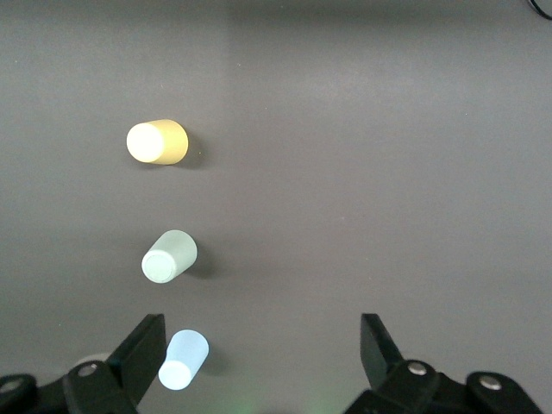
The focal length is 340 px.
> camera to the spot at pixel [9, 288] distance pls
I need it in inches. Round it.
~25 in
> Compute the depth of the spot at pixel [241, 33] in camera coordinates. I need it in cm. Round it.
~52 cm
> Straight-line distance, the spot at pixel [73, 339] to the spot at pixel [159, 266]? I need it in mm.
~312 mm
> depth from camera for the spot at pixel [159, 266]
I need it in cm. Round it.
~51 cm
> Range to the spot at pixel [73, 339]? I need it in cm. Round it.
~65 cm
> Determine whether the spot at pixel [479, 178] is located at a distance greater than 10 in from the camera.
Yes
